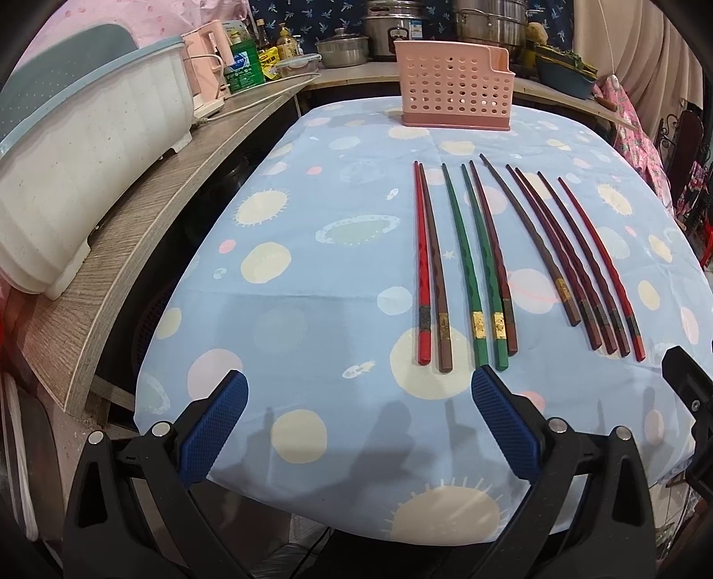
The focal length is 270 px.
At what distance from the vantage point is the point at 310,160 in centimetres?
33.6

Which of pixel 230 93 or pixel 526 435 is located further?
pixel 230 93

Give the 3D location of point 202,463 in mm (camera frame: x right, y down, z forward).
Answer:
(-49, 56, 64)

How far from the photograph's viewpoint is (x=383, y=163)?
0.30 meters

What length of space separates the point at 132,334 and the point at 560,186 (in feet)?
2.54

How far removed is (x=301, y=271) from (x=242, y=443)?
13.8cm

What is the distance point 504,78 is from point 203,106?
58.1 centimetres

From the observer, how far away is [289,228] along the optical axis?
25.4 cm

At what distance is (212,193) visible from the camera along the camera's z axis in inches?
20.06

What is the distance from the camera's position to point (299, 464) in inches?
5.20

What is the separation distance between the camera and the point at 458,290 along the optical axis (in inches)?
7.40

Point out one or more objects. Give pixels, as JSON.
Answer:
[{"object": "white lidded dish-drainer box", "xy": [85, 177]}]

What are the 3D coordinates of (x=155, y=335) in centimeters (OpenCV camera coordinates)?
(-18.8, 4.3, 20.2)

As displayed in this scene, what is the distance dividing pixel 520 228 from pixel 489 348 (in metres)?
0.13

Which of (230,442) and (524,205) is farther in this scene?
(524,205)

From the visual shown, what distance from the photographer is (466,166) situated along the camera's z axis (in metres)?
0.28

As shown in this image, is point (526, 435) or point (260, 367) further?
point (260, 367)

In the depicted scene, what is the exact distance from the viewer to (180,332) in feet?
0.65
